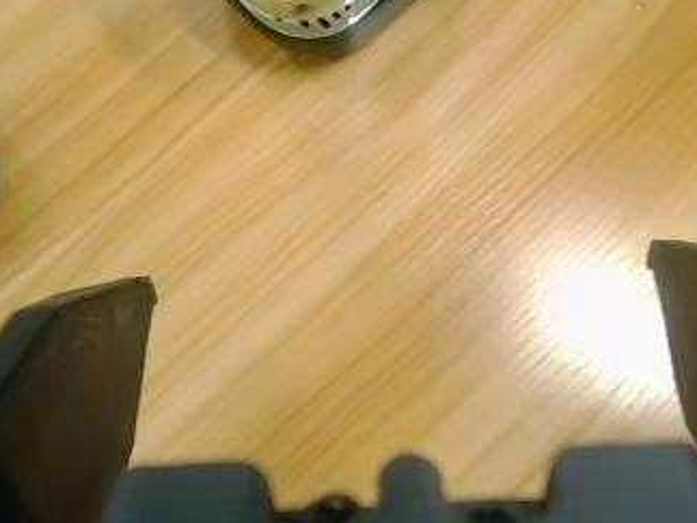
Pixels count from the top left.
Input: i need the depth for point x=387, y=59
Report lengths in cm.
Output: 30.2 cm
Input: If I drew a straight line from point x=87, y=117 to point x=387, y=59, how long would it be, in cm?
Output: 13.5 cm
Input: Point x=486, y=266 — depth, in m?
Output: 0.279 m
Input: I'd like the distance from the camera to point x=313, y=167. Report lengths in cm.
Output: 29.1 cm
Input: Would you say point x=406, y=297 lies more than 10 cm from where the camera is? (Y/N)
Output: Y
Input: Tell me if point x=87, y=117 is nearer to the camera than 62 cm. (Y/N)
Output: Y
